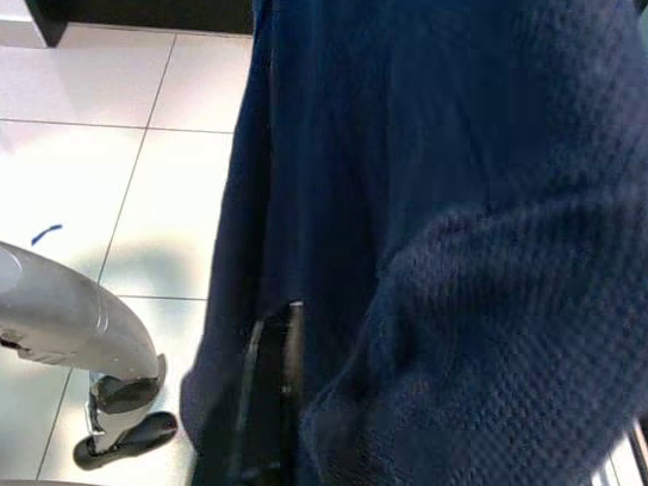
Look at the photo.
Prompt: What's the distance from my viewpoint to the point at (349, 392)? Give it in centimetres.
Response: 7.4

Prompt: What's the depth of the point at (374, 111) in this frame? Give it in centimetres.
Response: 8.8

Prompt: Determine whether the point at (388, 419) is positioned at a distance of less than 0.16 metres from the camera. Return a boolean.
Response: True

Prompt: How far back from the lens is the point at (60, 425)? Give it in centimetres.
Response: 79.9

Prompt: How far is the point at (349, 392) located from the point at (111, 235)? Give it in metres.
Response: 1.063

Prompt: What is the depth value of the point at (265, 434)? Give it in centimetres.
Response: 6.8

